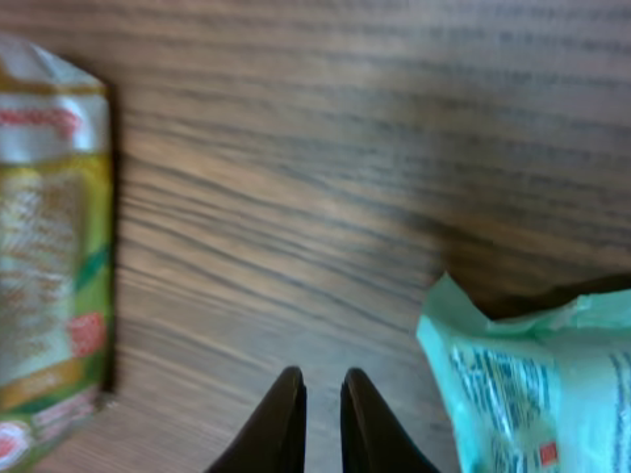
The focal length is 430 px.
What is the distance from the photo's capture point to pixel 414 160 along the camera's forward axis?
0.415 feet

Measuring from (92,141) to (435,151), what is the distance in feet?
0.35

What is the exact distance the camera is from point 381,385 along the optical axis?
0.487ft

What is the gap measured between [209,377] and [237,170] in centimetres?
8.2

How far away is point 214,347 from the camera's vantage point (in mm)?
162

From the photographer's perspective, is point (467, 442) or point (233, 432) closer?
point (467, 442)

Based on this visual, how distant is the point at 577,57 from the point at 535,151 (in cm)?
2.6

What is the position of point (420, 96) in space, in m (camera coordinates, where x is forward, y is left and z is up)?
(0.122, -0.030, 0.040)

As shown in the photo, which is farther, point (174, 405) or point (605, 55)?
point (174, 405)

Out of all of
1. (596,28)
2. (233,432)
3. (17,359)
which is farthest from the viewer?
(233,432)

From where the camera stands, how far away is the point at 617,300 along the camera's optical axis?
0.363 feet

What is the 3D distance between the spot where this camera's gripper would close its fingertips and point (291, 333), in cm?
5.8

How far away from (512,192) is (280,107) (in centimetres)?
7.4

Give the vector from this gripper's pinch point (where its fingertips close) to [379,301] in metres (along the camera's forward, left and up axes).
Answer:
(0.046, -0.020, 0.013)

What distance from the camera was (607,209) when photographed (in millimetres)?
116

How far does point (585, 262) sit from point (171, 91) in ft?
0.45

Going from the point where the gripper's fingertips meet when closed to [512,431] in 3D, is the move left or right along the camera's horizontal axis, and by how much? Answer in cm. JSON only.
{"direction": "right", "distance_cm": 4.8}

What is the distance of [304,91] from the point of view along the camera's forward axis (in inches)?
5.10

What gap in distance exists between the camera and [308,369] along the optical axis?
15.4 cm

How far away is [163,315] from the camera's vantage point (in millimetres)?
165

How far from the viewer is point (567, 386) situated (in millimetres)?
97

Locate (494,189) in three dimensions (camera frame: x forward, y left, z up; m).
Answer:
(0.123, -0.052, 0.014)

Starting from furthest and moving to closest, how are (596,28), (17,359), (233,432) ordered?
(233,432) > (17,359) > (596,28)

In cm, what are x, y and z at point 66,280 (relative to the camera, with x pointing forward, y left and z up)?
(14.3, 8.4, -1.5)

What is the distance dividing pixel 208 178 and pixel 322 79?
0.05m

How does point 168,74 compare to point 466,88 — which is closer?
point 466,88

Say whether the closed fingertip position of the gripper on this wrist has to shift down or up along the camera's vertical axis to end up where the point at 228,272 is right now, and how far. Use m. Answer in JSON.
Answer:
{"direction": "up", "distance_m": 0.022}
